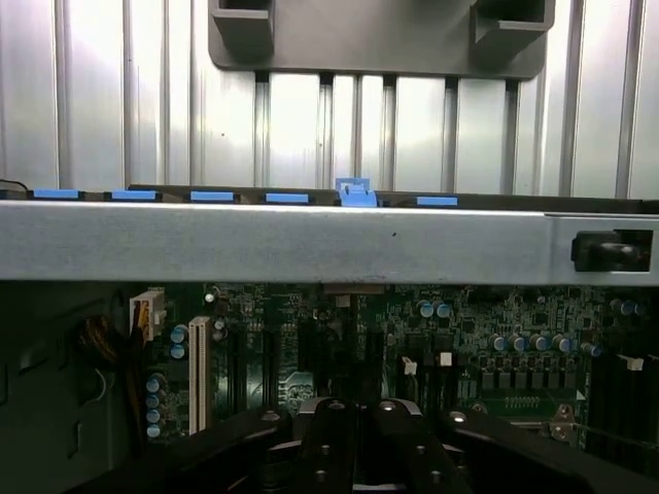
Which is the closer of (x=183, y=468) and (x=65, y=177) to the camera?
(x=183, y=468)

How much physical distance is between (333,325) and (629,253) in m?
0.17

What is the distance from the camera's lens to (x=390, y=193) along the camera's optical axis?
24.1 cm

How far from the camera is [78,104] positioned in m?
0.24

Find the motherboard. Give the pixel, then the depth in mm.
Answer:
(463,330), 246 mm

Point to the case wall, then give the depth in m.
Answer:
[309,242], 0.088 m

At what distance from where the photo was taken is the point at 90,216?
8.5cm

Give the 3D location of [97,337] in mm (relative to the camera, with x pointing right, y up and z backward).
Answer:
(-98, -36, -170)

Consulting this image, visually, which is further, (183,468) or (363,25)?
(363,25)

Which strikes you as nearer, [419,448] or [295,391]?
[419,448]

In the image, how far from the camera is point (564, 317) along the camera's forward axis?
0.25 meters

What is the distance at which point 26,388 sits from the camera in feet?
0.48

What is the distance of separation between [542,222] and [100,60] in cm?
26.4

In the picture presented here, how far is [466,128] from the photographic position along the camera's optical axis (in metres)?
0.26

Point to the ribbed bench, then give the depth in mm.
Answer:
(103,93), 244 mm

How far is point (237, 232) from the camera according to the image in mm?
87

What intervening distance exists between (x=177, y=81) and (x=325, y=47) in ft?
0.31

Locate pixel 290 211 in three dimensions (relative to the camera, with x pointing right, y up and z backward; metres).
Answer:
(-0.008, 0.009, -0.087)

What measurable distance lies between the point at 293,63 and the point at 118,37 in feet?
0.35

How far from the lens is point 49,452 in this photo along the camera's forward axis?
163 mm
